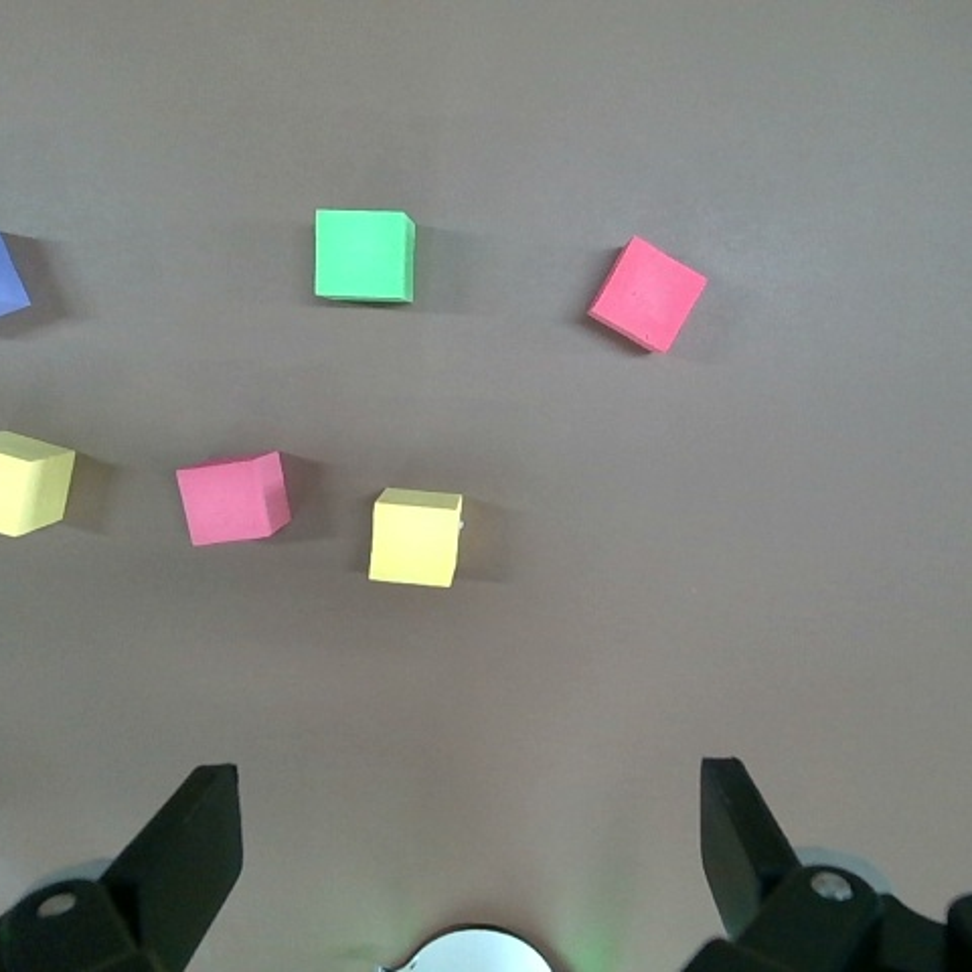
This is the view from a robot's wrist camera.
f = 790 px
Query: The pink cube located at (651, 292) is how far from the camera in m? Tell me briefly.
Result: The pink cube located at (651, 292) is at a depth of 0.554 metres.
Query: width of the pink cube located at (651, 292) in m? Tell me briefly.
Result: The estimated width of the pink cube located at (651, 292) is 0.062 metres.
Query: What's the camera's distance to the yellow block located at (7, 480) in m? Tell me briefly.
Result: From the viewpoint of this photo, the yellow block located at (7, 480) is 0.577 metres away.
